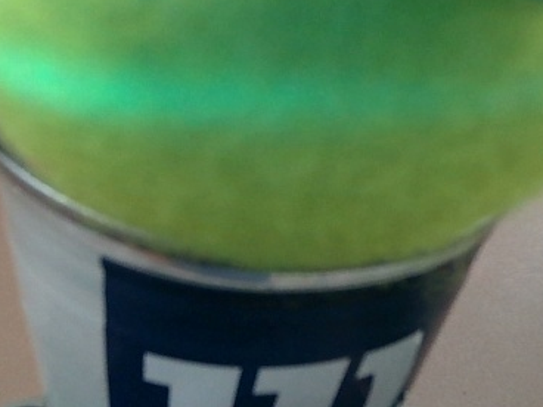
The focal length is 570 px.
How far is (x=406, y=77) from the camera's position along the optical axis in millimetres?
48

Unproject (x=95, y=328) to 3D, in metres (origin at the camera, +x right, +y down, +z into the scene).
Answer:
(-0.019, 0.013, 0.062)

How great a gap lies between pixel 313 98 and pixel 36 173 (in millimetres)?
28

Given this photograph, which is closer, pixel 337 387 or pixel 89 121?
pixel 89 121

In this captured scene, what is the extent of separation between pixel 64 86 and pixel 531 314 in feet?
1.195

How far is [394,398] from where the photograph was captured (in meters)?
0.082

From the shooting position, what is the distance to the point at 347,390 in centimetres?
7.0

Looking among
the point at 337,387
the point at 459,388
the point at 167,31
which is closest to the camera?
the point at 167,31

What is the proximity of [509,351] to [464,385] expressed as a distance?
4.4 cm

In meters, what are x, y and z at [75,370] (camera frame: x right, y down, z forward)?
(-0.024, 0.020, 0.070)

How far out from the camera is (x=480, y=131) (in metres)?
0.053

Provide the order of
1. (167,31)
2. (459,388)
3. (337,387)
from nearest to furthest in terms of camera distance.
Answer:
1. (167,31)
2. (337,387)
3. (459,388)

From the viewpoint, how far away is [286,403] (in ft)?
0.223

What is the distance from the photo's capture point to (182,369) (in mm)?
63

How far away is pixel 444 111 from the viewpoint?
5.0cm

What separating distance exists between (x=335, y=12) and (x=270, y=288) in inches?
1.03

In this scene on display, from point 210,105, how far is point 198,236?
0.044 feet

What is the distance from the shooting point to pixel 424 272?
2.37 inches

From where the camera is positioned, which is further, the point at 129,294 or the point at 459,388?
the point at 459,388

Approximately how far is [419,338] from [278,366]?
21 mm

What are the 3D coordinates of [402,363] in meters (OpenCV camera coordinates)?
(0.017, 0.020, 0.074)

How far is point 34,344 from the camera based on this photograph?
7.9 cm

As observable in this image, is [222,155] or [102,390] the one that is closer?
[222,155]
